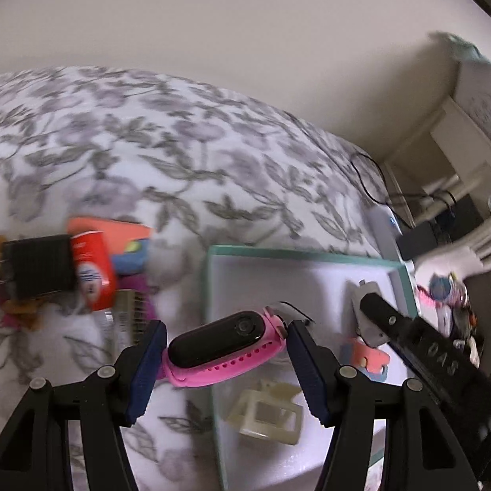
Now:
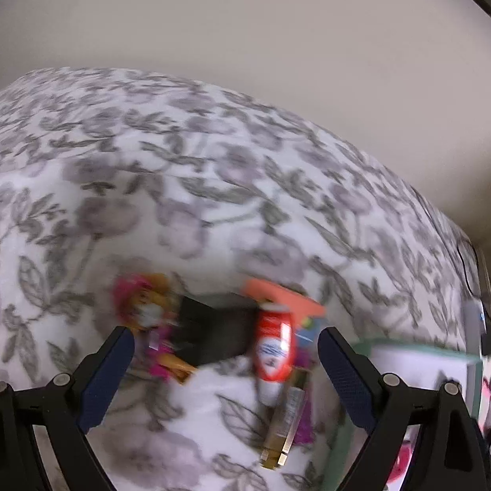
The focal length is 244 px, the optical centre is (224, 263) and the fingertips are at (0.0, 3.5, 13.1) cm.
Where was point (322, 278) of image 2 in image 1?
[158, 205]
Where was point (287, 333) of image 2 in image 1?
[99, 255]
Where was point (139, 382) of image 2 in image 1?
[5, 339]
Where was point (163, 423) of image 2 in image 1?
[29, 375]
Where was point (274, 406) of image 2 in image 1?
[112, 337]
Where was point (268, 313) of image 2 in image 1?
[76, 240]
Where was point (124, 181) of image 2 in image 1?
out of view
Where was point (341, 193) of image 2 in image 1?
[187, 127]
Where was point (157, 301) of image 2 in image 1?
out of view
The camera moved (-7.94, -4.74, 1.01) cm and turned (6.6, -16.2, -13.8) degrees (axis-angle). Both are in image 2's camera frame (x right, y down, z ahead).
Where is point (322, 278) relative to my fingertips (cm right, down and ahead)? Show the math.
In image 1: (158, 205)
Lens distortion: too large to triangulate
Depth by eye ≈ 21.5 cm
Right of the camera ≈ 9.2 cm
Down from the camera ≈ 1.5 cm
From the fingertips = (right, down, depth) − fingertips = (9.2, 1.5, 21.5) − (0.0, 3.5, 13.1) = (9.2, -2.0, 8.4) cm
Between the fingers? no
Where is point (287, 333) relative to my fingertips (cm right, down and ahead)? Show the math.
In image 1: (99, 255)
Lens distortion: too large to triangulate
Depth by eye ≈ 14.8 cm
Right of the camera ≈ 4.1 cm
Down from the camera ≈ 4.5 cm
From the fingertips = (right, down, depth) − fingertips = (4.1, 4.5, 14.8) − (0.0, 3.5, 13.1) = (4.1, 1.0, 1.7) cm
Between the fingers? maybe
